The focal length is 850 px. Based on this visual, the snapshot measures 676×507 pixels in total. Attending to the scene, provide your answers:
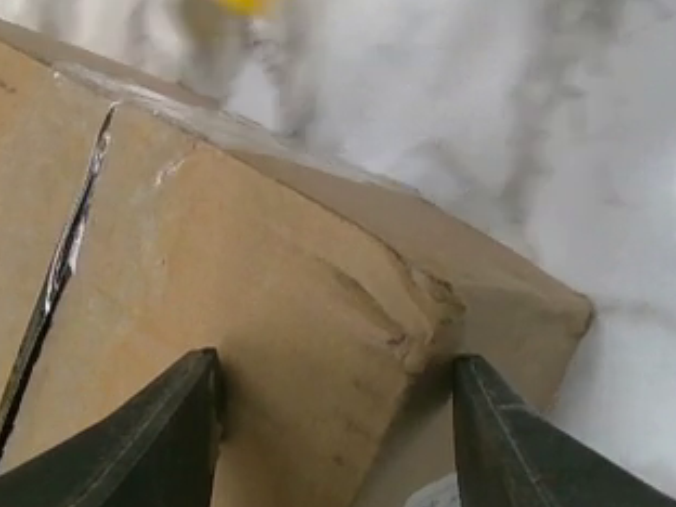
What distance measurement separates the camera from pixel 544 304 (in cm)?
17.6

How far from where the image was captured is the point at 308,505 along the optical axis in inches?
5.39

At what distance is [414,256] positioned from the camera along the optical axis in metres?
0.14

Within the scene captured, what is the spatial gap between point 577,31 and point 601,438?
0.358ft

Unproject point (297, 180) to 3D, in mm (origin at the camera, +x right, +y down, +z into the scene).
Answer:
(-7, -13, 157)

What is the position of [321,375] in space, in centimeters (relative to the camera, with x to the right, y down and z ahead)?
(-0.3, 2.0, 13.7)

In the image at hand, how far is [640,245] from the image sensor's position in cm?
21.6

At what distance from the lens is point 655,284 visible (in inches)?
8.42

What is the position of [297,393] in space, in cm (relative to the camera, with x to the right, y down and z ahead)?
(-0.6, 2.3, 13.9)

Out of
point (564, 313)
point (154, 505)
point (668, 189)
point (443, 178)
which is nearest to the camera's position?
point (154, 505)

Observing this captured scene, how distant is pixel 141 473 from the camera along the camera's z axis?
3.86 inches

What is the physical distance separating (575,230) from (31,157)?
136 millimetres

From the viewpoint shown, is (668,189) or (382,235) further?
(668,189)

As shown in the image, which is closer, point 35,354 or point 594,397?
point 35,354

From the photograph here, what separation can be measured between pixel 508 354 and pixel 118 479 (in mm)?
94

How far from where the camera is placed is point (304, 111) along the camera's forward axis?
0.27m

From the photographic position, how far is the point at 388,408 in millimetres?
131

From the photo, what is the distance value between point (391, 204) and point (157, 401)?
9.0 centimetres

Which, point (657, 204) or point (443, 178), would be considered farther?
point (443, 178)

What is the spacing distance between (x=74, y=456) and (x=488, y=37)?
181 millimetres

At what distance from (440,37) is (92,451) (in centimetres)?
18.2

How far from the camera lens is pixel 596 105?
0.22 m

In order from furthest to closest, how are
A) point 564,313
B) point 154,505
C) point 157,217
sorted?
point 564,313, point 157,217, point 154,505
